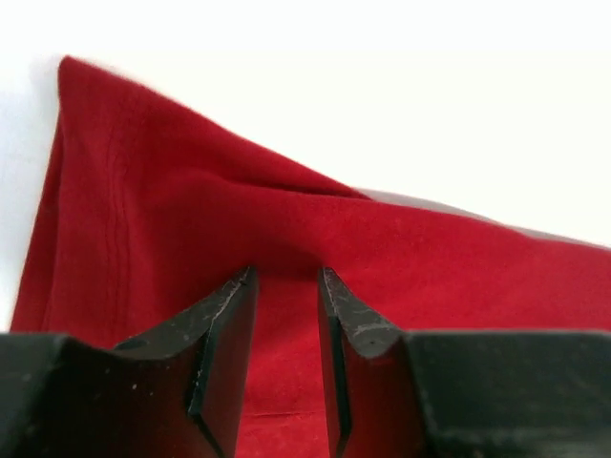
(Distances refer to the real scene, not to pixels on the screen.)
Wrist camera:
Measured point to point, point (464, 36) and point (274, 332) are 139 mm apart.
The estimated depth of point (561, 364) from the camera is 33 mm.
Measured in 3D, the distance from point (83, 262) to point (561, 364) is 137 mm.
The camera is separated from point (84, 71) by 109 mm.
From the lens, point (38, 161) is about 115 mm away.
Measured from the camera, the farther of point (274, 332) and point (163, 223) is point (274, 332).
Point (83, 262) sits 129 mm from the camera.
